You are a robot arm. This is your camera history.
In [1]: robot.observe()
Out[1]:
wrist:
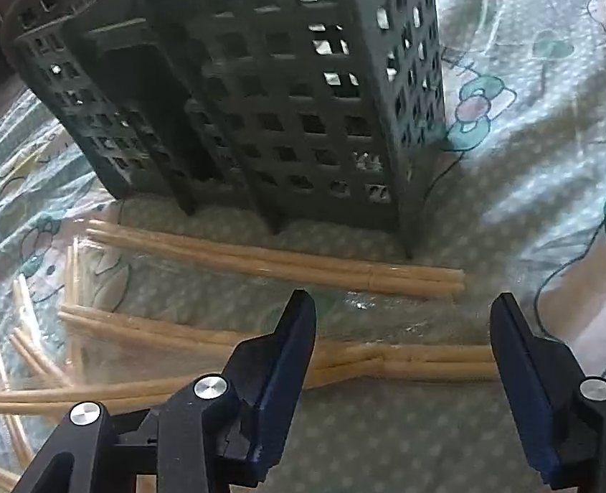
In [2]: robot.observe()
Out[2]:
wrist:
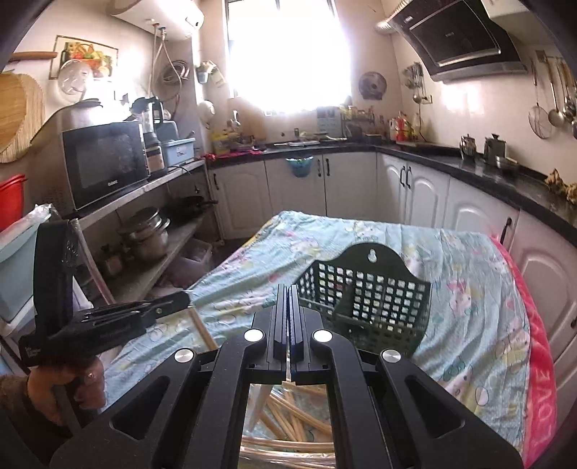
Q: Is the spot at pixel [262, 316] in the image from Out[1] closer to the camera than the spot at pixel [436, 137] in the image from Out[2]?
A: Yes.
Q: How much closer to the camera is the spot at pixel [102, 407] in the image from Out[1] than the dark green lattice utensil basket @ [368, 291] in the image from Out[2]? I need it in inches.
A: 8.3 inches.
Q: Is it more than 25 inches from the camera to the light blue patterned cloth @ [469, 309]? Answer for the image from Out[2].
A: No.
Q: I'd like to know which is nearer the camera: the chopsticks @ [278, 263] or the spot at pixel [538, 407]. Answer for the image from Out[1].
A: The spot at pixel [538, 407].
